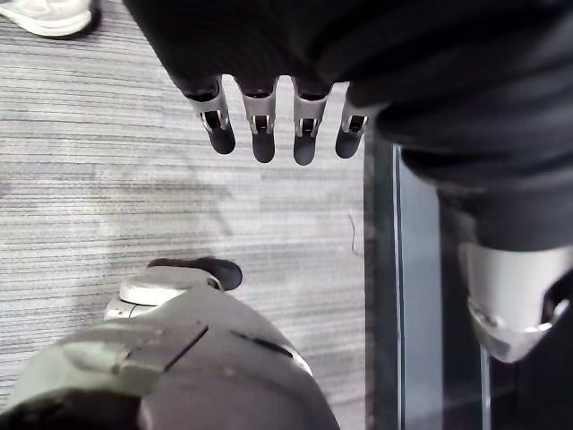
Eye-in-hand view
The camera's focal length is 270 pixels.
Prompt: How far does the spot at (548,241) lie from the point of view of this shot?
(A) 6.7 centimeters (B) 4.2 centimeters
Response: (A)

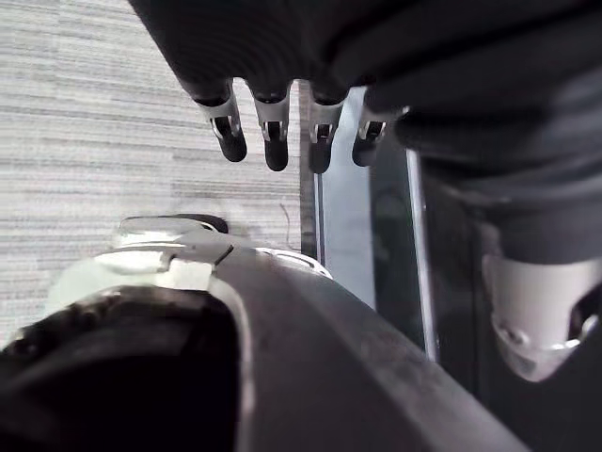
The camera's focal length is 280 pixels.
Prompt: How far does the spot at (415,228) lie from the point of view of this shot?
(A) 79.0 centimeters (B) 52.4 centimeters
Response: (B)

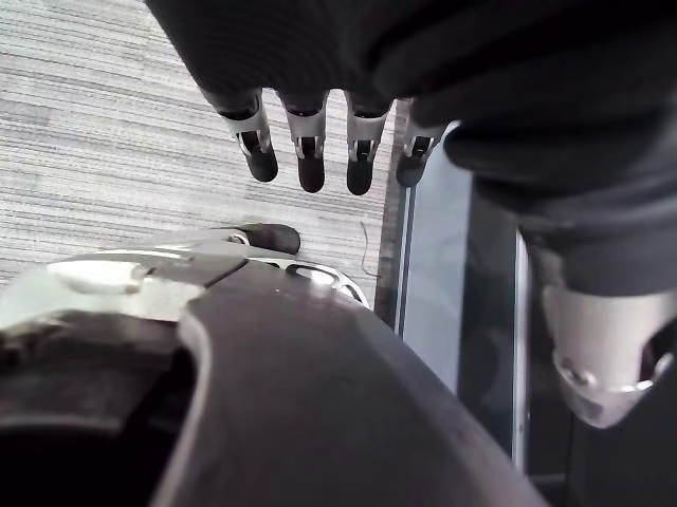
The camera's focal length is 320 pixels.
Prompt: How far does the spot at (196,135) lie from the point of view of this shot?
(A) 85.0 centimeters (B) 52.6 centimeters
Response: (B)

